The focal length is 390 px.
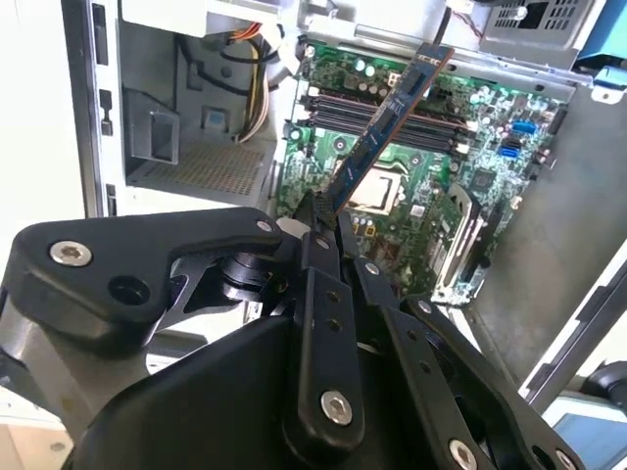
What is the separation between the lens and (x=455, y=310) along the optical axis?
46.1 cm

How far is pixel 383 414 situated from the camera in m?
0.074

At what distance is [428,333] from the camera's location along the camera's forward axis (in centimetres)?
10.5

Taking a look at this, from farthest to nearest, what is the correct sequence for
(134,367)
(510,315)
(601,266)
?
(510,315) → (601,266) → (134,367)

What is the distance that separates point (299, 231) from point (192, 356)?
69mm

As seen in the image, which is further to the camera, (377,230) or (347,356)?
(377,230)

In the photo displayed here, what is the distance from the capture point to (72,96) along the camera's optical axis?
0.652ft

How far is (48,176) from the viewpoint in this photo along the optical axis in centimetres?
21.7

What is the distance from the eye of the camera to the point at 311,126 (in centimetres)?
35.9

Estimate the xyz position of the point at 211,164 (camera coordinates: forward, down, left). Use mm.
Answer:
(297, -53, 78)

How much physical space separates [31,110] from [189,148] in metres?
0.130

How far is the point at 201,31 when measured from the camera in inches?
7.66

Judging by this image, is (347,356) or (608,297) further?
(608,297)

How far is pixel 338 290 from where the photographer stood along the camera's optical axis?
0.314ft

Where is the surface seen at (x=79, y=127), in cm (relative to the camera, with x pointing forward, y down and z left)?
(20.7, -5.8, 12.5)

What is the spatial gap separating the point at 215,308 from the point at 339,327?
1.50 inches

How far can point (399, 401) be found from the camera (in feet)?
0.248

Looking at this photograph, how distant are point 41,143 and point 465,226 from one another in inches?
12.17

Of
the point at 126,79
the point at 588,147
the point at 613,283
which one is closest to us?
the point at 126,79

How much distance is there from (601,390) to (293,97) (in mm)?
579

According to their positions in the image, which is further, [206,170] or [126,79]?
[206,170]

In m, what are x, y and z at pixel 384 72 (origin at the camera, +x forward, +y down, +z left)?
(0.337, -0.141, -0.063)

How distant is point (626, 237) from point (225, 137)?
33.1 centimetres
